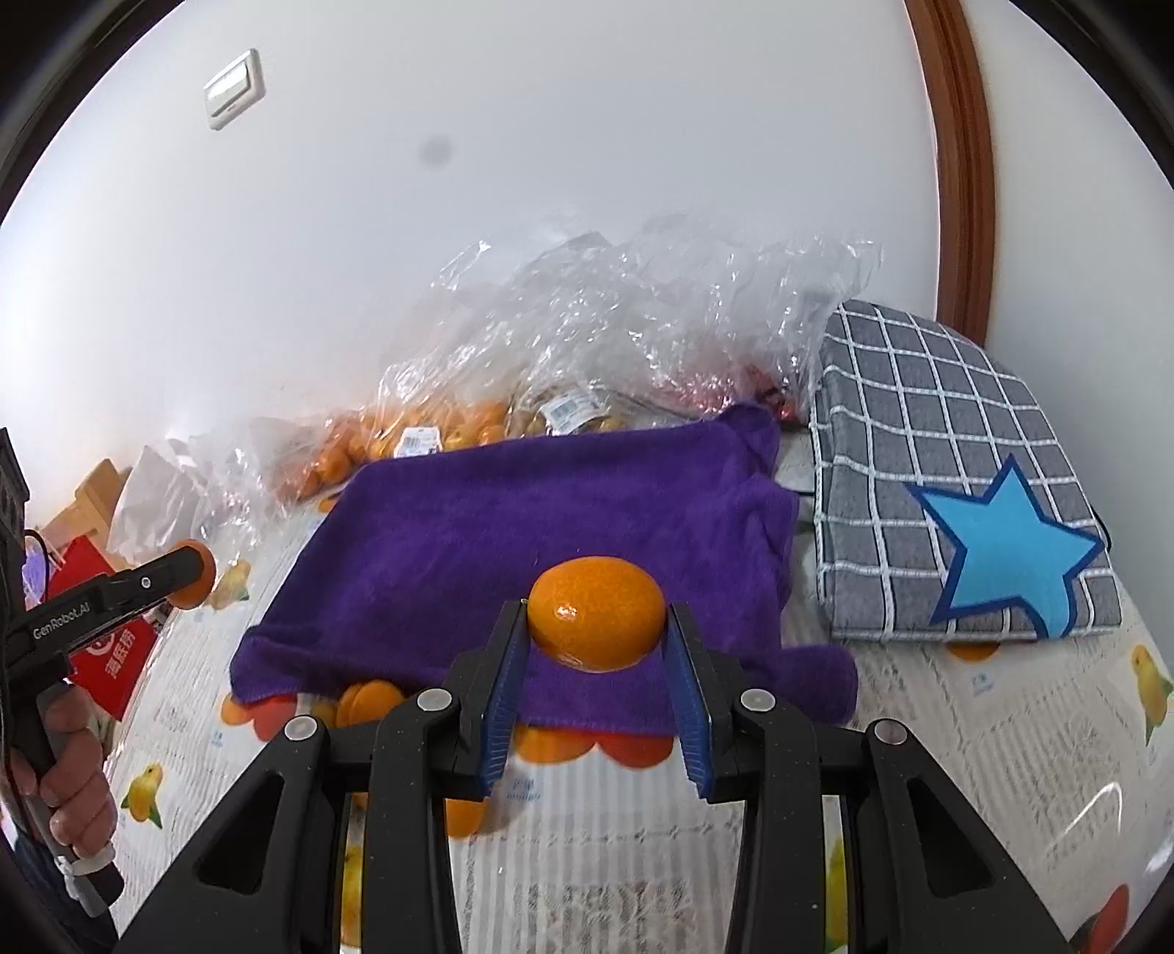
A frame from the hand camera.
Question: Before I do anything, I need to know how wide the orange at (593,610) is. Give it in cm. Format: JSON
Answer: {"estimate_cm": 3.4}

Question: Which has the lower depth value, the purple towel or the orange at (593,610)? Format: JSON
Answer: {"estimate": "orange"}

